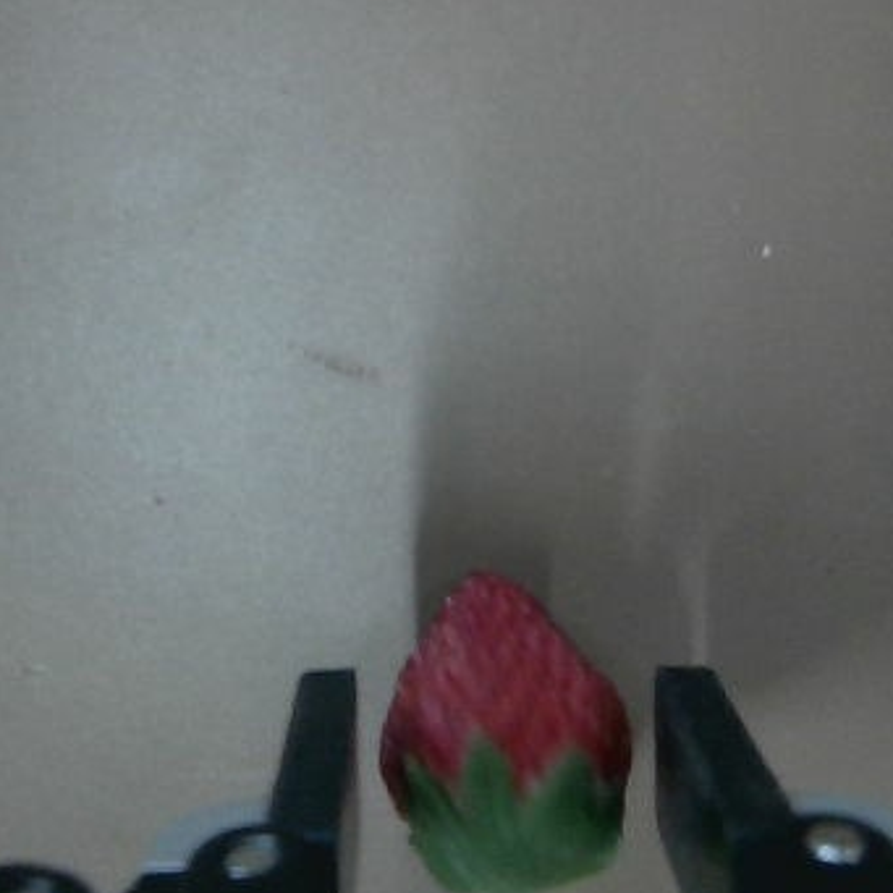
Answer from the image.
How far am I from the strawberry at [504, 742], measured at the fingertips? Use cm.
2.3 cm
